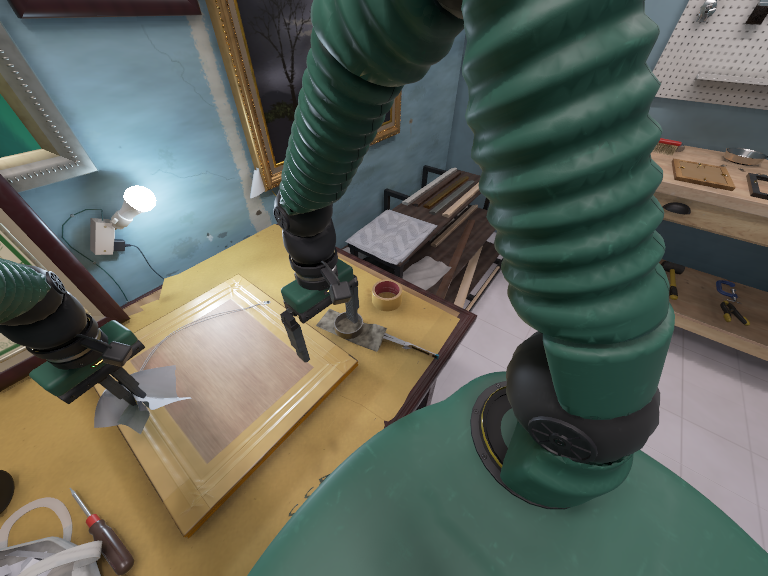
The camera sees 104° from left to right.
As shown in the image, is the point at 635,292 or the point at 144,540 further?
the point at 144,540

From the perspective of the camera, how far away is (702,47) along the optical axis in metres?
1.391

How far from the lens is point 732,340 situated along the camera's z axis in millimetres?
1510

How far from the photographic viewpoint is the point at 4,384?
2.281 ft

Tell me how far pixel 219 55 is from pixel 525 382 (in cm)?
119.9

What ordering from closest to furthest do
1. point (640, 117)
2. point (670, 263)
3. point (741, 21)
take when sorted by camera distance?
point (640, 117)
point (741, 21)
point (670, 263)

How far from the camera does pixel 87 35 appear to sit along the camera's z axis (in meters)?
0.687

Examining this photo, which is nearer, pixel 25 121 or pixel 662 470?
pixel 662 470

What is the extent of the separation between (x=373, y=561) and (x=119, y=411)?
55.7cm

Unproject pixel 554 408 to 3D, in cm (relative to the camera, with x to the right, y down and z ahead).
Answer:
(12.5, 8.8, 21.8)

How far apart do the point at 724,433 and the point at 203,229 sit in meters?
2.417

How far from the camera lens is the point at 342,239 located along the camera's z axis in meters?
1.784

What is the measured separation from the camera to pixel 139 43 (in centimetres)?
76.0

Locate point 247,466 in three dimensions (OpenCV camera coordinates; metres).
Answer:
(-0.259, 0.339, 0.566)

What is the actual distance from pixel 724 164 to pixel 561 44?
208.8 cm

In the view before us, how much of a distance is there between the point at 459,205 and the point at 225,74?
3.958 feet

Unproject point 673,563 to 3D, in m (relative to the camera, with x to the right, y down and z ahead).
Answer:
(0.248, 0.236, 0.255)

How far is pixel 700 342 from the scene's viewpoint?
1746 mm

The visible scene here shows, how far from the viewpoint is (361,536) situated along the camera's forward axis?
0.268 meters

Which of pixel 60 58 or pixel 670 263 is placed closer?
pixel 60 58

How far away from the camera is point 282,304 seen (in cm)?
90.9

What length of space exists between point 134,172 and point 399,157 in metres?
1.421

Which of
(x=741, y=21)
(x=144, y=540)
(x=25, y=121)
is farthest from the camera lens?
(x=741, y=21)
